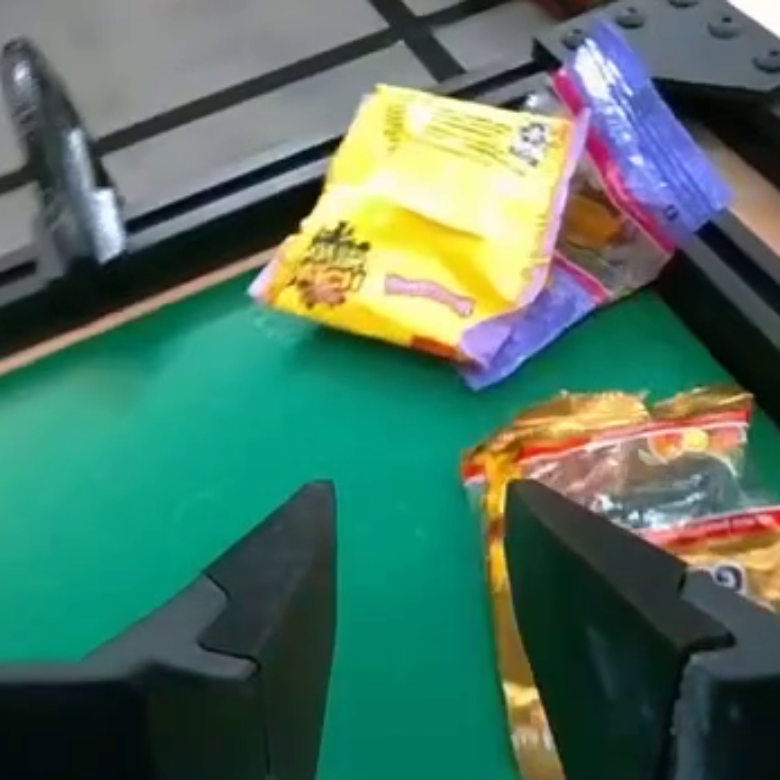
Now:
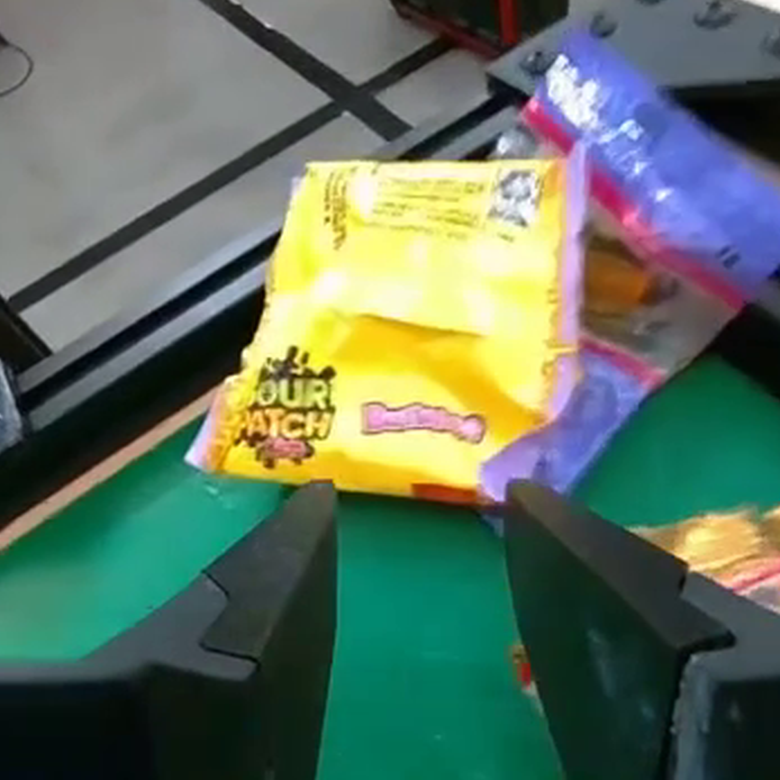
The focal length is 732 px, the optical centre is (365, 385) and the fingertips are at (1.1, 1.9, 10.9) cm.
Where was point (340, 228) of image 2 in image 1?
[395, 139]
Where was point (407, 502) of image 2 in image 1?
[405, 350]
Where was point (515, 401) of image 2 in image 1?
[498, 291]
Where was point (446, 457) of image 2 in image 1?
[440, 320]
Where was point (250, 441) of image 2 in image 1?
[298, 286]
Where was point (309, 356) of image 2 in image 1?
[354, 230]
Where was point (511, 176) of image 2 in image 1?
[532, 125]
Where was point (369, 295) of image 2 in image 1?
[408, 194]
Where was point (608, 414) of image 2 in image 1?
[564, 316]
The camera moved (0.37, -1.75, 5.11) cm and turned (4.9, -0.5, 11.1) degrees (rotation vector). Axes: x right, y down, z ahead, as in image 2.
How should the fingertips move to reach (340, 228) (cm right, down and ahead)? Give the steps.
In image 1: (395, 139)
Lens distortion: small
Corrected for the turn = (395, 139) rotated by (-4.9, 0.5, -11.1) degrees = (360, 205)
Parallax in y = 205 - 228 = -23 px
Pixels from centre = 205 - 385 = -180 px
Depth = (focal length * move down - pixels from centre * move ahead) / parallax = (732 * (-1.75) - (-180) * 5.11) / (-23) = (-1281 - (-919.8)) / (-23) = -361.2 / (-23) = 15.7 cm
Right of the camera = (x - centre x) * depth / focal length = (340 - 365) * 15.7 / 732 = -0.5 cm
Down from the camera = (y - centre y) * depth / focal length = (228 - 385) * 15.7 / 732 = -3.4 cm
Offset = (right, down, depth) - fingertips = (-0.5, -3.4, 15.7) - (1.1, 1.9, 10.9) = (-1.6, -5.3, 4.8) cm
Between the fingers? no
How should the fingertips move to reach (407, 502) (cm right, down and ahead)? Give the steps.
In image 1: (405, 350)
Lens distortion: small
Corrected for the turn = (405, 350) rotated by (-4.9, 0.5, -11.1) degrees = (410, 405)
Parallax in y = 405 - 502 = -97 px
Pixels from centre = 405 - 385 = 20 px
Depth = (focal length * move down - pixels from centre * move ahead) / parallax = (732 * (-1.75) - 20 * 5.11) / (-97) = (-1281 - 102.2) / (-97) = -1383.2 / (-97) = 14.3 cm
Right of the camera = (x - centre x) * depth / focal length = (407 - 365) * 14.3 / 732 = 0.8 cm
Down from the camera = (y - centre y) * depth / focal length = (502 - 385) * 14.3 / 732 = 2.3 cm
Offset = (right, down, depth) - fingertips = (0.8, 2.3, 14.3) - (1.1, 1.9, 10.9) = (-0.3, 0.4, 3.4) cm
Between the fingers? no
